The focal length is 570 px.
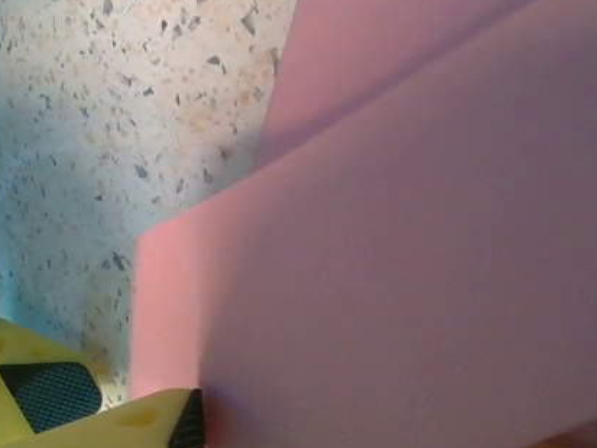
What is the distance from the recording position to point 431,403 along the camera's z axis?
0.227 feet

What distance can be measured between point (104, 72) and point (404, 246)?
0.272 feet

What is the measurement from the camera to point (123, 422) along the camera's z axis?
7.6 cm

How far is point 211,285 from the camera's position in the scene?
98 mm

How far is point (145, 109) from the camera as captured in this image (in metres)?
0.114

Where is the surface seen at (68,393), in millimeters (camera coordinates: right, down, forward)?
(-60, 44, 144)

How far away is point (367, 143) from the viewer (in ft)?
0.240

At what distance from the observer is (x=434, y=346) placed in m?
0.068

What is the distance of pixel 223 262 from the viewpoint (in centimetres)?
9.5

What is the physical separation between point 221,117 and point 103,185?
0.148 feet

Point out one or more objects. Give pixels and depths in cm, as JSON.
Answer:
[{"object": "paper", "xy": [448, 260], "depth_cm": 6.6}]

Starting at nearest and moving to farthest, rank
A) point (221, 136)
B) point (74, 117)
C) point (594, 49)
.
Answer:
point (594, 49)
point (221, 136)
point (74, 117)

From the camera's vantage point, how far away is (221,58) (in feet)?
0.320

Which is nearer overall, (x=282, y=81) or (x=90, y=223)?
(x=282, y=81)

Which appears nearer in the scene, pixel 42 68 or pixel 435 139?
pixel 435 139

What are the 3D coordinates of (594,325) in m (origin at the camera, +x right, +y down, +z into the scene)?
(0.029, 0.010, 0.058)

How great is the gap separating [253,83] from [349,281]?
0.128 ft

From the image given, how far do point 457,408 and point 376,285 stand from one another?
0.056 feet
